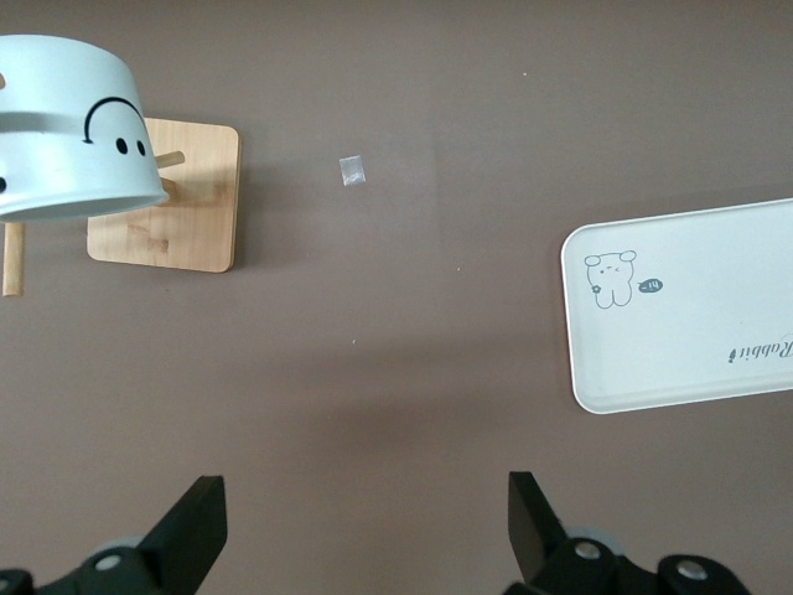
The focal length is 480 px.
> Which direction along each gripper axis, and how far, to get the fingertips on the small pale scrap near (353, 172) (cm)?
left: 4.2; up: 17.4; forward: 38.7
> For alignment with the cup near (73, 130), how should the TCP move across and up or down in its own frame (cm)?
left: 16.5; up: 14.6
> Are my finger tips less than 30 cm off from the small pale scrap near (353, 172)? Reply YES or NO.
NO
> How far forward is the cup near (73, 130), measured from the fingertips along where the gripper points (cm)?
10.3
